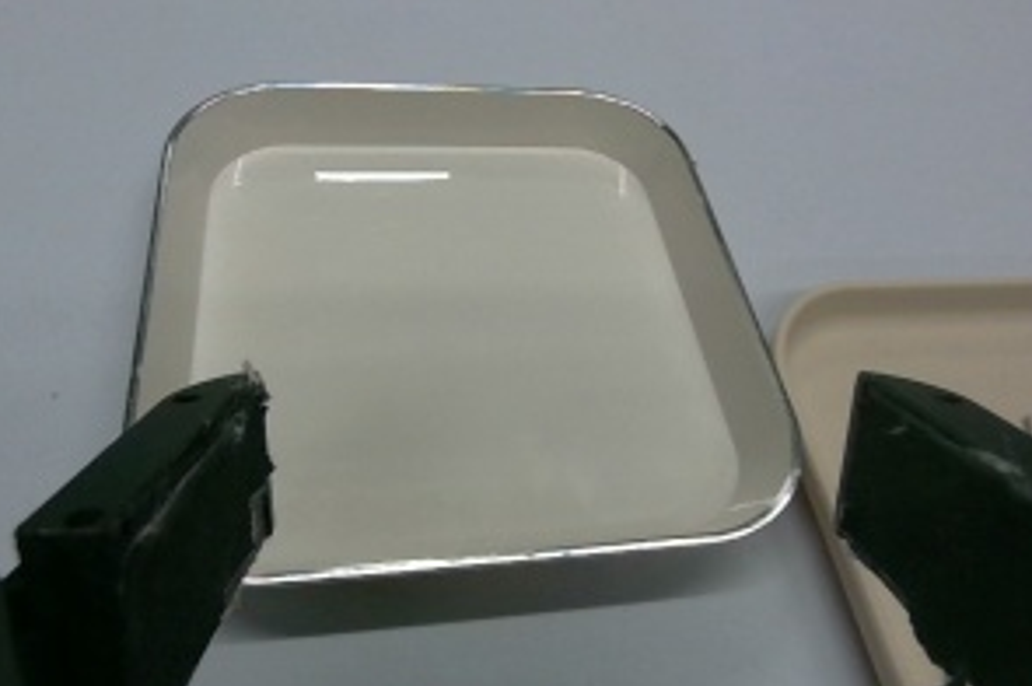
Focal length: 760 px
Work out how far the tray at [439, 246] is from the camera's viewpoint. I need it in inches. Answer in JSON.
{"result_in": 8.9}
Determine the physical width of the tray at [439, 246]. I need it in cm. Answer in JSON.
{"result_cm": 15.7}
